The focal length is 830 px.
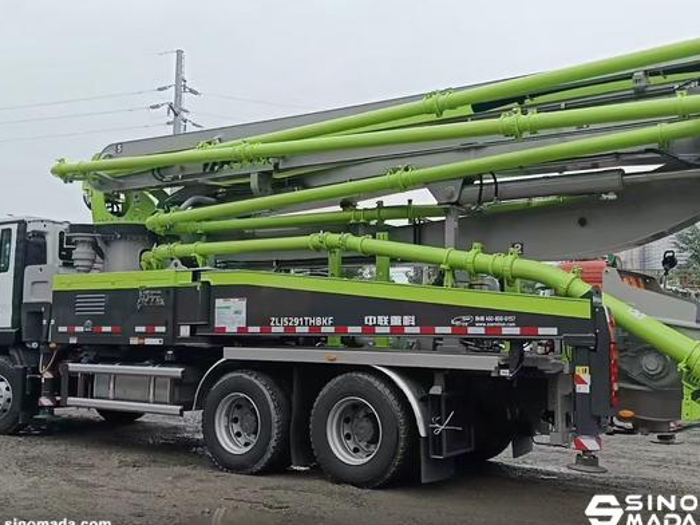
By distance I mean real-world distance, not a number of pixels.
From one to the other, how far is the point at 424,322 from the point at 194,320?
2.69 m

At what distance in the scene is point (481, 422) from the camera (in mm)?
7846

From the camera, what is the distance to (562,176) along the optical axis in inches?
300

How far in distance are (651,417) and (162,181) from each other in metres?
5.92

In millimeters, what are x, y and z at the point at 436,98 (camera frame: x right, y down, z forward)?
(789, -1487, 7553)

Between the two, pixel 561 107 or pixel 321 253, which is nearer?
pixel 561 107

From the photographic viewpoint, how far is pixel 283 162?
8.73 m

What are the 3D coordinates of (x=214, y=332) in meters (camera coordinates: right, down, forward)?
(-1.40, 0.73, 8.63)

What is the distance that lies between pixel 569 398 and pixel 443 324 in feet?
3.96

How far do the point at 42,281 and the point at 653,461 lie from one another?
305 inches

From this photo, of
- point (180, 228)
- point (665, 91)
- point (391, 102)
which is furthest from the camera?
point (180, 228)

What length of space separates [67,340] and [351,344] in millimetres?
3879

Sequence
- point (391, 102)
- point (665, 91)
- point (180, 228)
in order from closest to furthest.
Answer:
point (665, 91) → point (391, 102) → point (180, 228)

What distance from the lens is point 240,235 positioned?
31.1 ft

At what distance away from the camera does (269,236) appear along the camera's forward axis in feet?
30.6

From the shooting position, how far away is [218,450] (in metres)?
8.35

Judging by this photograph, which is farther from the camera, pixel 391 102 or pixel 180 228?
pixel 180 228

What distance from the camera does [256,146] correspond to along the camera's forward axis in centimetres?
862

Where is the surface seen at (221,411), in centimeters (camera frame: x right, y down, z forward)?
(-129, 150, 840)

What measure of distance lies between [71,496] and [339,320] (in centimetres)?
280

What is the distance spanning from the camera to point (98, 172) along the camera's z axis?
392 inches

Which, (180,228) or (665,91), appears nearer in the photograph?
(665,91)

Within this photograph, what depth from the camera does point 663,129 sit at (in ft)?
21.5
